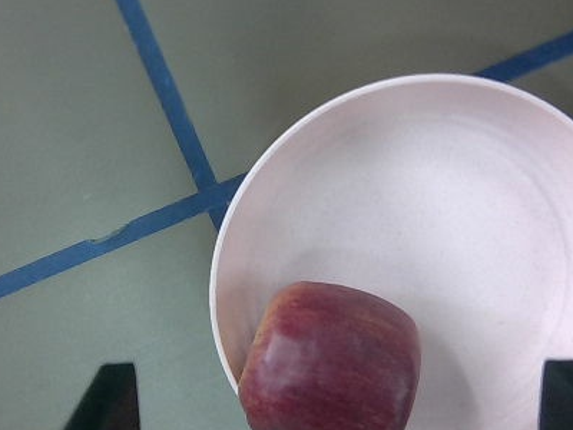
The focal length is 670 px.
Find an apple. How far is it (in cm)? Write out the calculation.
Position in the image: (333, 363)
Edge pixels: (252, 347), (413, 403)
Apparent size = sqrt((413 - 252)^2 + (403 - 347)^2) = 170 px
Physical size: about 6.7 cm
Distance = focal length * physical size / apparent size = 670 * 6.7 / 170 = 26.4 cm
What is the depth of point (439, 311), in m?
0.325
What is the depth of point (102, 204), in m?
0.319
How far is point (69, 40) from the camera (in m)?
0.304
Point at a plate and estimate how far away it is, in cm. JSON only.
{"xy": [441, 194], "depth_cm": 31.4}
